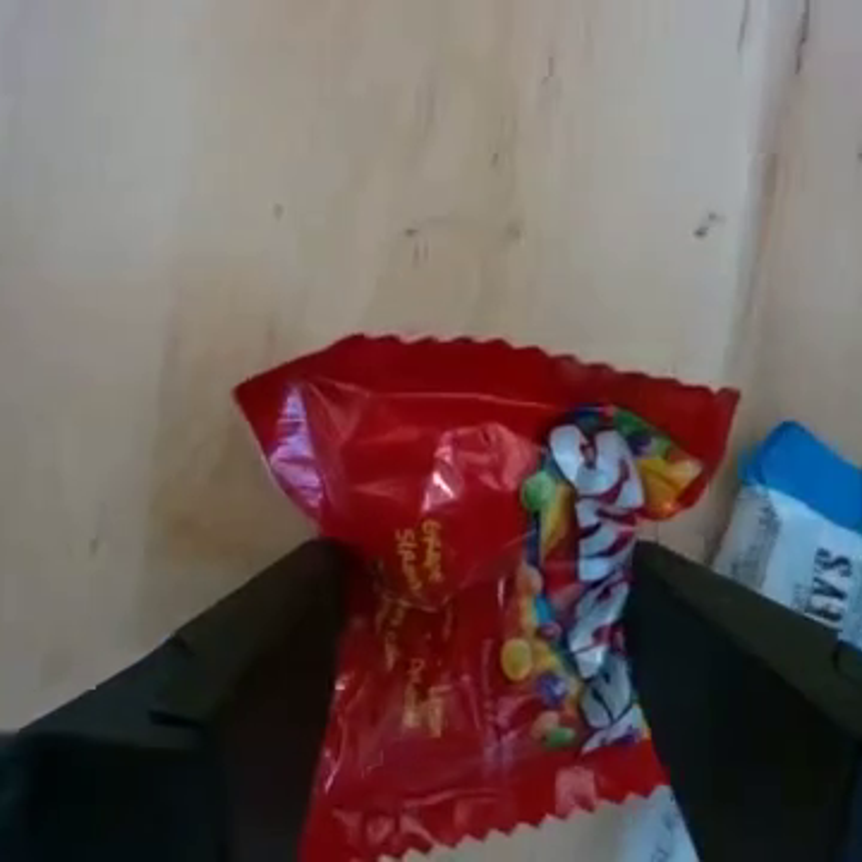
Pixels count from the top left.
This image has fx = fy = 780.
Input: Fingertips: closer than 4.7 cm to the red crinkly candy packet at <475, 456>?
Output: yes
